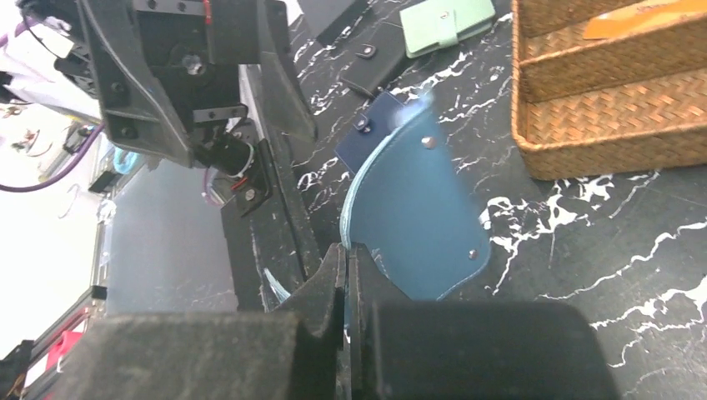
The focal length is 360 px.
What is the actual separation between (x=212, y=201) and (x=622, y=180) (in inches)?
23.22

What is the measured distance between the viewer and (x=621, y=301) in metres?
0.26

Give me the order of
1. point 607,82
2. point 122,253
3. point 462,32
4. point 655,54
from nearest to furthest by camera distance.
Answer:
point 655,54
point 607,82
point 462,32
point 122,253

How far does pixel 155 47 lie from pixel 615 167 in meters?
0.36

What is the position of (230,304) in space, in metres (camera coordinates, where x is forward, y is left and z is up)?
(0.516, 0.177, -0.144)

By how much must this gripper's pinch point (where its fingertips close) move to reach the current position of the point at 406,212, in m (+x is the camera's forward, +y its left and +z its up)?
(0.011, -0.031, 0.014)

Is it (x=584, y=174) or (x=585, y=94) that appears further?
(x=585, y=94)

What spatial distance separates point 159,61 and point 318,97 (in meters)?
0.32

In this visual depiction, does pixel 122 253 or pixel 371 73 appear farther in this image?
pixel 122 253

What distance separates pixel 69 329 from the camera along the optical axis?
0.77m

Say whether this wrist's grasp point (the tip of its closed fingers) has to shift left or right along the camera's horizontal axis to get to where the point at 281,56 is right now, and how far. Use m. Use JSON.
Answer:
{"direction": "left", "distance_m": 0.050}

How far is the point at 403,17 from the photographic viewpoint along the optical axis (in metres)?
0.47

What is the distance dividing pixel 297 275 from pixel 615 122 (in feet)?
1.22

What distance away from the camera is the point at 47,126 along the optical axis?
47.11 inches

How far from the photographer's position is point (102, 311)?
75.0cm

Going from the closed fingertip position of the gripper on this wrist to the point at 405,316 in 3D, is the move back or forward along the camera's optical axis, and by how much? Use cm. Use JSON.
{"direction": "back", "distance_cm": 11.4}

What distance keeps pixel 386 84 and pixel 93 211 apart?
89.9 cm

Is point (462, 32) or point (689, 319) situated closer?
point (689, 319)

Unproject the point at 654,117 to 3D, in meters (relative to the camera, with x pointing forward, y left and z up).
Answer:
(0.290, -0.243, 0.070)

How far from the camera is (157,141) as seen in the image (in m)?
0.23

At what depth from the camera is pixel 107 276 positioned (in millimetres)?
794

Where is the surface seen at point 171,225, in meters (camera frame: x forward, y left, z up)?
(0.702, 0.357, -0.042)

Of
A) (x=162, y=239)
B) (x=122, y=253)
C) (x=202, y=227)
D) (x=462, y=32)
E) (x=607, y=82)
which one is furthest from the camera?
(x=122, y=253)

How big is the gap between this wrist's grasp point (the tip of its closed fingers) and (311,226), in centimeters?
33.2

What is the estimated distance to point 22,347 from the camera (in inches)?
32.70

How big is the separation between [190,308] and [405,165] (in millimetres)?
529

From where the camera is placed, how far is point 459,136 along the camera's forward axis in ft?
1.29
